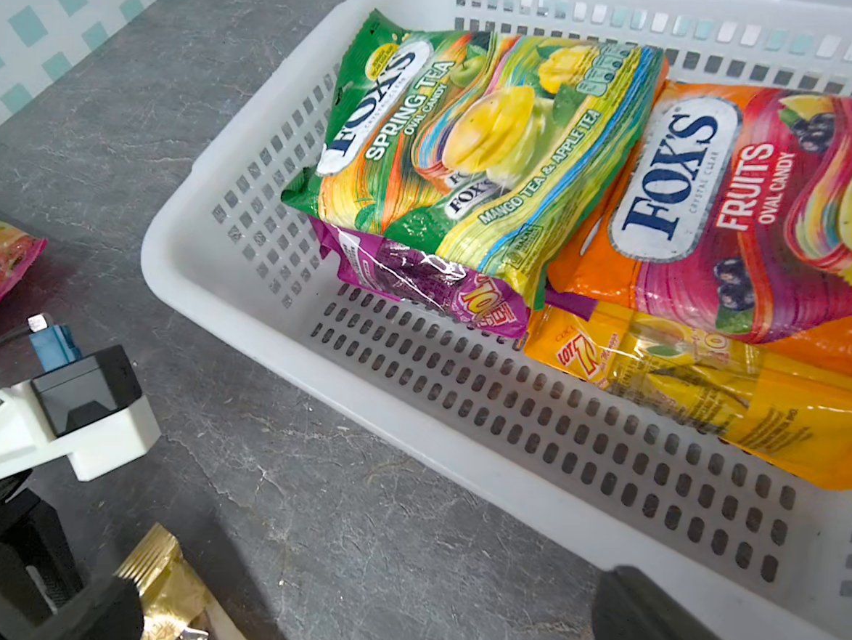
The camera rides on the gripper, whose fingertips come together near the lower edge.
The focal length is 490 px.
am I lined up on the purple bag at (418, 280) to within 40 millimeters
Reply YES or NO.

YES

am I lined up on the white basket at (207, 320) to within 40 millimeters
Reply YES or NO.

NO

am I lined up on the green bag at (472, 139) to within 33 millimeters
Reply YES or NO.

NO

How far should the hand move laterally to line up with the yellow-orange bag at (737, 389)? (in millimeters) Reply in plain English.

The left-right offset of the yellow-orange bag at (737, 389) with respect to the end effector is 153 millimeters to the right.

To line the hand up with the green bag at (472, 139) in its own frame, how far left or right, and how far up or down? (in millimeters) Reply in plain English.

Aligning the claw with the green bag at (472, 139) in the tool frame takes 50 millimeters to the right and 62 millimeters up.

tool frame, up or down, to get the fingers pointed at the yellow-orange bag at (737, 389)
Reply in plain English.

For pointing at the yellow-orange bag at (737, 389), the required vertical shift in the gripper's frame is down.

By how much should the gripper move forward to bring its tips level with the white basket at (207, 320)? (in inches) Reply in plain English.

Measured along the approach axis, the fingertips are short of the white basket at (207, 320) by 4.9 inches.

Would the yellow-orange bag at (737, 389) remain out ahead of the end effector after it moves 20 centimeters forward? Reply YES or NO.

NO

